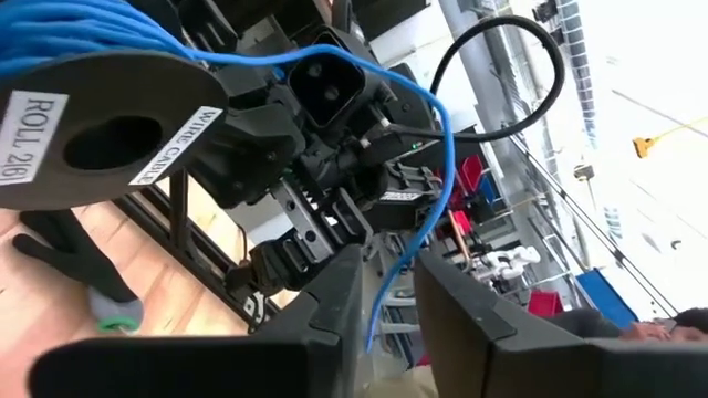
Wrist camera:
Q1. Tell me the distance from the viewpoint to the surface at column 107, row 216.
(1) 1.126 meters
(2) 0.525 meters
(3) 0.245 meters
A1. (2)

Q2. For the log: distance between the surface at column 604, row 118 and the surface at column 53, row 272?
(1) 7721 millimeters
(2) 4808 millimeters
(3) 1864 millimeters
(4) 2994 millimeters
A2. (2)

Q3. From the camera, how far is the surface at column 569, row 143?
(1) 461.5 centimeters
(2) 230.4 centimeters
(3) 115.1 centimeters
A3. (1)

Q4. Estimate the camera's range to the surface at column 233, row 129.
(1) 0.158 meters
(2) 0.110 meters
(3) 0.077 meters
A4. (1)

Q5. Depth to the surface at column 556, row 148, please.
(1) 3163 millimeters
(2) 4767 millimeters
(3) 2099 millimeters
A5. (2)

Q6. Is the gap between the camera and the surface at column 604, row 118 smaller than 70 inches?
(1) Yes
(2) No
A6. (2)

